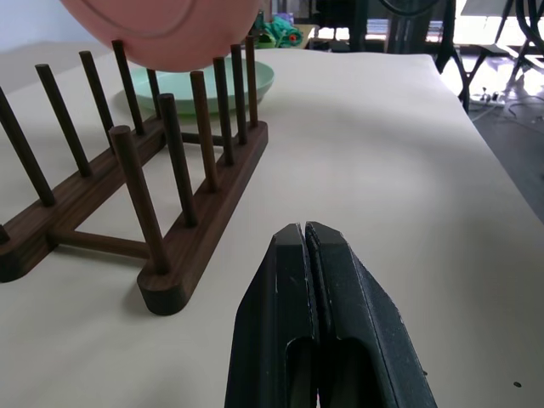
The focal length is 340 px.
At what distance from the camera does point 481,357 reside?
0.154m

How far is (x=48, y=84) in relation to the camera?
0.743 feet

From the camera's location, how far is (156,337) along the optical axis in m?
0.165

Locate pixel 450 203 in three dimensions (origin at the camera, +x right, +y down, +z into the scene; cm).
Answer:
(13.6, -0.1, 25.2)

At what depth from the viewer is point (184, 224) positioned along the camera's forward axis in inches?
8.40

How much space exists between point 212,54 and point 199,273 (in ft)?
0.606

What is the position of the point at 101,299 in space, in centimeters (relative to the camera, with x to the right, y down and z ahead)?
(-9.4, 5.2, 18.4)

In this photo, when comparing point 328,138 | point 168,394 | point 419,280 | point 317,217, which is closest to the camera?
point 168,394

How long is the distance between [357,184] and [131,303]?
18.6 centimetres

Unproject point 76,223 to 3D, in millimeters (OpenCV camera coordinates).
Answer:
(-139, 13, 238)

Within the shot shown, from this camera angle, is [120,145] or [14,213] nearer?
[120,145]

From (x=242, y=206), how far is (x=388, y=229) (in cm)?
10.6

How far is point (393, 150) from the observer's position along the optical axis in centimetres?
32.3

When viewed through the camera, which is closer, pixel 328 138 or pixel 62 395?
pixel 62 395

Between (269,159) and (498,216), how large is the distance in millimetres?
188

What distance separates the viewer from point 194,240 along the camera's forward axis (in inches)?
7.91

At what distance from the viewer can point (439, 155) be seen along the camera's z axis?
31.4 cm

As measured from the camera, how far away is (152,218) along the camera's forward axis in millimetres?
167

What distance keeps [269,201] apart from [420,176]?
13.2cm

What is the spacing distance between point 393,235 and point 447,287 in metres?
0.048

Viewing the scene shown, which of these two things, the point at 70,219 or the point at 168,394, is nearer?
the point at 168,394

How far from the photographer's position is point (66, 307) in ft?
0.592

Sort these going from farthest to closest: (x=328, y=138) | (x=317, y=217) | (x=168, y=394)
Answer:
(x=328, y=138) > (x=317, y=217) > (x=168, y=394)
